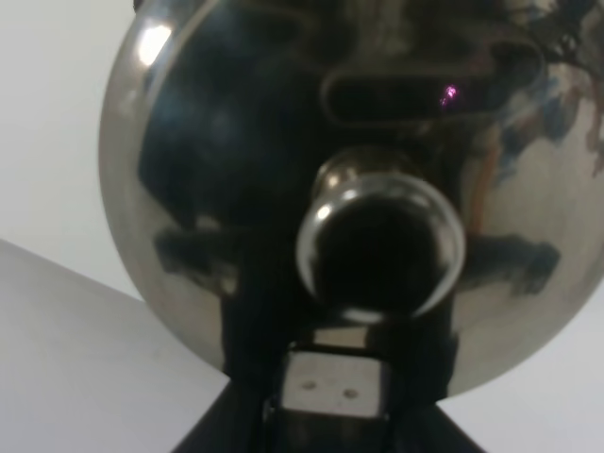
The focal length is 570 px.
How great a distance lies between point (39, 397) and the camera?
0.406 m

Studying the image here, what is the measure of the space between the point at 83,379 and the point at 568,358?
32.1 centimetres

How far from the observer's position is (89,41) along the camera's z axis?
0.803ft

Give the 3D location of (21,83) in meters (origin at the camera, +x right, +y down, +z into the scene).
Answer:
(-0.137, -0.068, 0.284)

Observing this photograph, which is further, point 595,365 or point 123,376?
point 123,376

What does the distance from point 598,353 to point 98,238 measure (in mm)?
297

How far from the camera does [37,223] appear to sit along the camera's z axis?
39.3 cm

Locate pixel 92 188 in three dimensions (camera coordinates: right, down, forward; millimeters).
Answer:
(-120, -20, 335)

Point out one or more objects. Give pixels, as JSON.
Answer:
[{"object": "teapot", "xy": [171, 170]}]

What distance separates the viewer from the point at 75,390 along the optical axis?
41.4 centimetres

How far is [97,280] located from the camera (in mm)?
431

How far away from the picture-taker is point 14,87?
0.289 m

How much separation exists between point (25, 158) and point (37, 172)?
11mm

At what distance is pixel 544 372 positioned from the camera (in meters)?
0.300

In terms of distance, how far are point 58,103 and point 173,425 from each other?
0.812ft

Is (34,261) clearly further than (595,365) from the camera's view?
Yes

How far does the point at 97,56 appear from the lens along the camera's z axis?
0.249 m
